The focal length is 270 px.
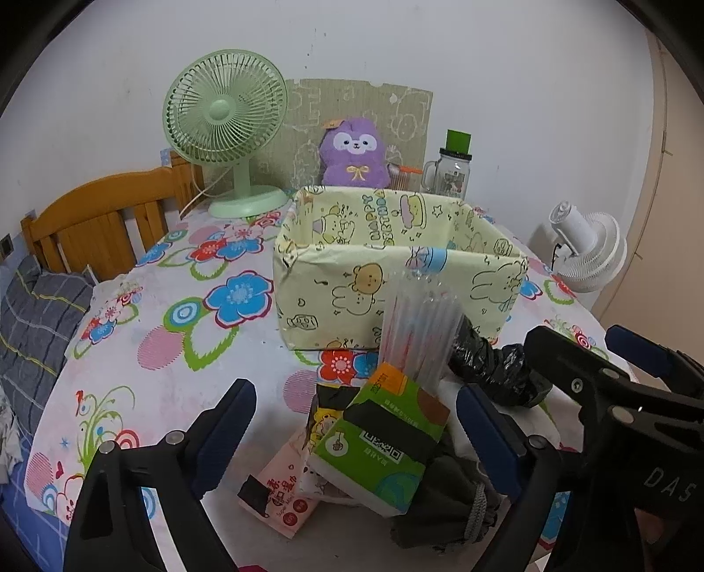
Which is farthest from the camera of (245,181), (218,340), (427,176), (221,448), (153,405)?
(427,176)

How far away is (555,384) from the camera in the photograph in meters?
0.081

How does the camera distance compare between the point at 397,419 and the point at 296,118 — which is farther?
the point at 296,118

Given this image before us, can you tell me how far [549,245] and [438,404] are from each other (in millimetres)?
954

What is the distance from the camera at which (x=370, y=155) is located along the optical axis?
0.487 m

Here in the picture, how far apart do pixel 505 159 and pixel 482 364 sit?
712 millimetres

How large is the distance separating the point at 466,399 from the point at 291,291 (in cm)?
12.6

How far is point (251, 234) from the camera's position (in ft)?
1.320

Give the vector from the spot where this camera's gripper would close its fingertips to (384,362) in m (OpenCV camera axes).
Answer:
(0.018, -0.002, 0.029)

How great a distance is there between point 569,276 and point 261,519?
2.881ft

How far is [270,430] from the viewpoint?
16.8 cm

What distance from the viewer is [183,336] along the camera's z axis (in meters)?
0.226

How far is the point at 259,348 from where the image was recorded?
225 millimetres

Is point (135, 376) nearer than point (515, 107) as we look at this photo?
Yes

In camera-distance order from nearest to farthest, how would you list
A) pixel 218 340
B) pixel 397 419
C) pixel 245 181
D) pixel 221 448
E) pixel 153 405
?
pixel 221 448 < pixel 397 419 < pixel 153 405 < pixel 218 340 < pixel 245 181

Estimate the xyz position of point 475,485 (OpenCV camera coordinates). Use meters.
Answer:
(0.065, 0.096, 0.113)

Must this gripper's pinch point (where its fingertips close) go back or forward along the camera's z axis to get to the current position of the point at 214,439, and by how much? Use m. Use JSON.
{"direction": "back", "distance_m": 0.059}

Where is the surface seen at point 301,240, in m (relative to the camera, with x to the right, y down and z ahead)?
(-0.048, -0.060, 0.236)

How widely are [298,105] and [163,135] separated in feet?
1.171

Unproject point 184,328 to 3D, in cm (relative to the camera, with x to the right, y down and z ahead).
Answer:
(-17.3, 2.1, 23.5)

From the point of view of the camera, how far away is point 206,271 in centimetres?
31.5

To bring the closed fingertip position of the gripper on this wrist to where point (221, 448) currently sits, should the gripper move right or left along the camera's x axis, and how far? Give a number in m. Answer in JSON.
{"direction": "left", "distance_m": 0.045}

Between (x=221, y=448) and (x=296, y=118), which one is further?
(x=296, y=118)

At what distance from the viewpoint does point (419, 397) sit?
145mm

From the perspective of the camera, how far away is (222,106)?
0.950 feet

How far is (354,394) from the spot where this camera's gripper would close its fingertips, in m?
0.033

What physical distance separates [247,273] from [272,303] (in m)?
0.073
